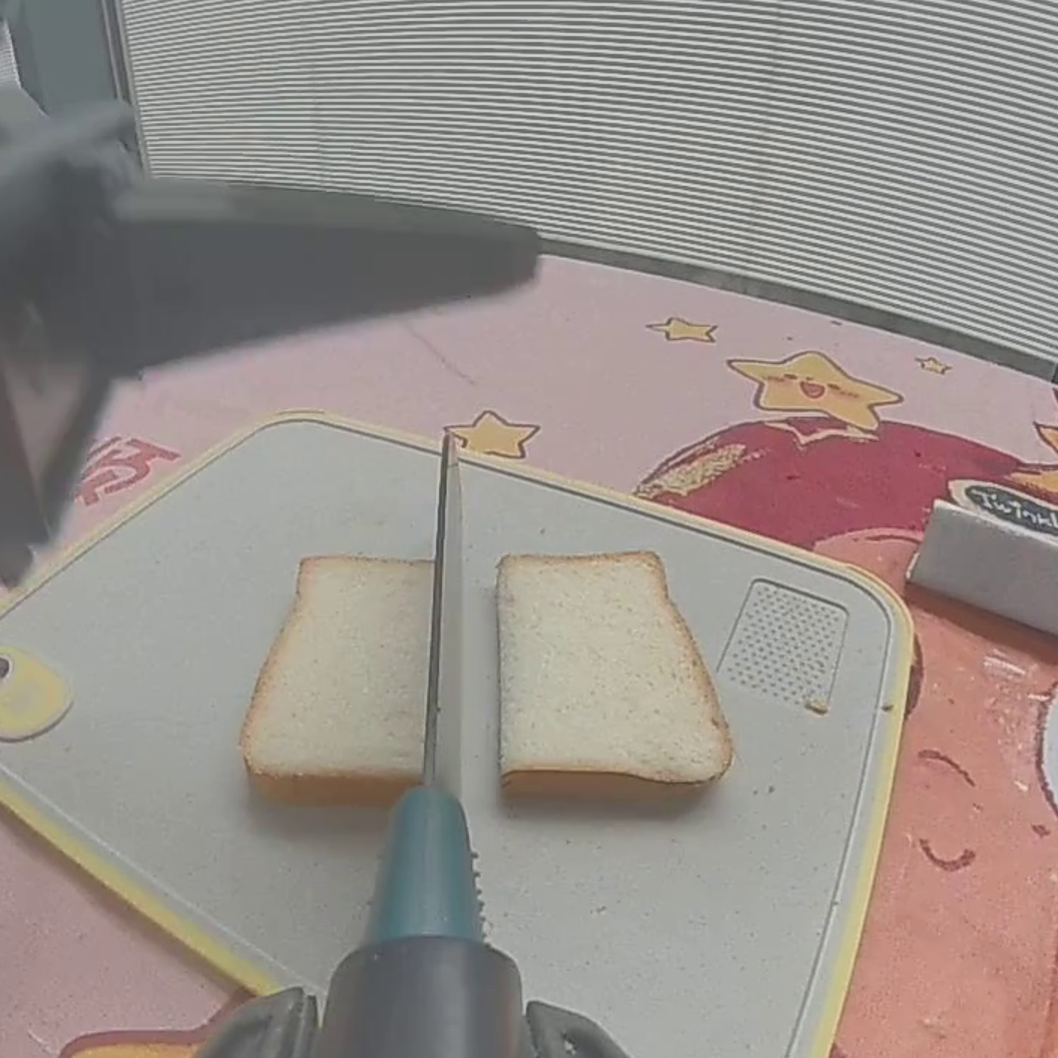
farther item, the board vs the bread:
the bread
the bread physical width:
55 millimetres
